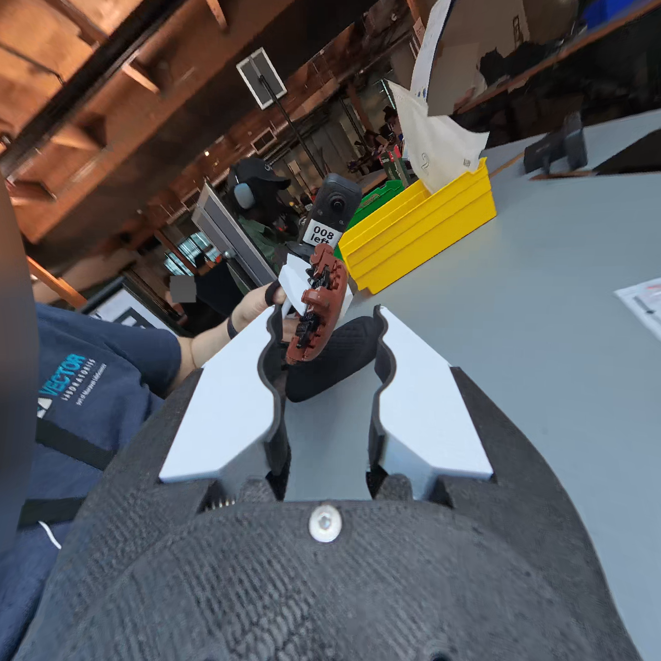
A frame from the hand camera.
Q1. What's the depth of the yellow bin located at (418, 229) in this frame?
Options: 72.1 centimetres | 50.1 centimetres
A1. 50.1 centimetres

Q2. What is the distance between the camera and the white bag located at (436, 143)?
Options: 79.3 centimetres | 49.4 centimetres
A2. 49.4 centimetres

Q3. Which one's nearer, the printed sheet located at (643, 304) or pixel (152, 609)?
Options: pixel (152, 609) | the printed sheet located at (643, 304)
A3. pixel (152, 609)

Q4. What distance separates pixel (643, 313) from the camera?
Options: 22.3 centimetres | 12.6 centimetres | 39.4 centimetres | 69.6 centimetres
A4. 22.3 centimetres

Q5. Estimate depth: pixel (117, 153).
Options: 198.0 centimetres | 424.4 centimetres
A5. 424.4 centimetres

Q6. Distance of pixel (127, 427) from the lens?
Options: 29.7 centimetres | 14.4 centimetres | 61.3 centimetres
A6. 29.7 centimetres

